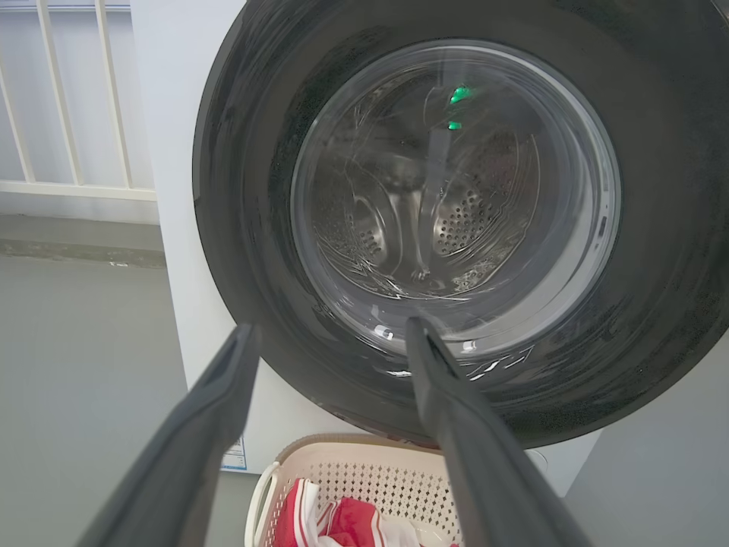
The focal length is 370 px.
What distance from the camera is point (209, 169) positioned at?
324 millimetres

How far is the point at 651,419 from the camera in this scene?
0.791 m

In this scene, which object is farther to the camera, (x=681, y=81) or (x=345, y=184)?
(x=345, y=184)

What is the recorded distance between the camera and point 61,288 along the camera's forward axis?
40.30 inches

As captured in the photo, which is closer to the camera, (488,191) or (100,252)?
(488,191)

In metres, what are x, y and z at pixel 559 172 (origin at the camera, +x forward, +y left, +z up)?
(0.387, -0.195, 0.103)

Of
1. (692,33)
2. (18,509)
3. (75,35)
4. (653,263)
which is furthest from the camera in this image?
(75,35)

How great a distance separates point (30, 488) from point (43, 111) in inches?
42.51

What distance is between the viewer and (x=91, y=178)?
1153 mm

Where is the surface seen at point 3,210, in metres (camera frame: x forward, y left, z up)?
(1.249, 1.323, 0.228)

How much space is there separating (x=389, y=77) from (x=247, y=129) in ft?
0.444

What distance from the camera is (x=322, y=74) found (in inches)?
12.20

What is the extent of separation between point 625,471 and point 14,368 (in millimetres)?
1209

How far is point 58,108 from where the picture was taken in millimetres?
1025

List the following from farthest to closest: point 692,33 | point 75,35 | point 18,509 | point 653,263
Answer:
point 75,35 → point 18,509 → point 653,263 → point 692,33

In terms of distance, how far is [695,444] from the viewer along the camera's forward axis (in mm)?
738

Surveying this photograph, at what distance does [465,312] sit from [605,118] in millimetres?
246

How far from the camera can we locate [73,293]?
1008 millimetres

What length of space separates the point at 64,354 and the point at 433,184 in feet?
2.888

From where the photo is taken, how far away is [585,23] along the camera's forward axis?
277 mm

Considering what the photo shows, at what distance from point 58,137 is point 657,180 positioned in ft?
4.812

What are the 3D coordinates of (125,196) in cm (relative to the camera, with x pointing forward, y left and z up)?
(116.0, 77.9, 25.0)

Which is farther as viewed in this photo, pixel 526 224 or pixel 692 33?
pixel 526 224
